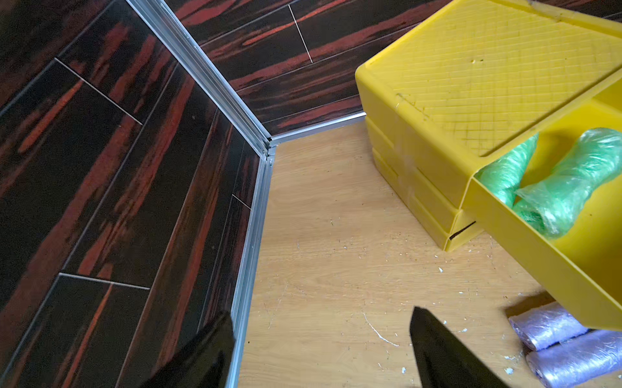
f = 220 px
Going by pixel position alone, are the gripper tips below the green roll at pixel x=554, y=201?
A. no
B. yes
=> B
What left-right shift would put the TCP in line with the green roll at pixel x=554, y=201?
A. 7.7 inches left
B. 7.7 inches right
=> B
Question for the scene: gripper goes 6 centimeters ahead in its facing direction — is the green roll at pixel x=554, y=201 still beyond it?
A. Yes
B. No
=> A
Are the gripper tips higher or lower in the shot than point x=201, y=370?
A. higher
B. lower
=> A
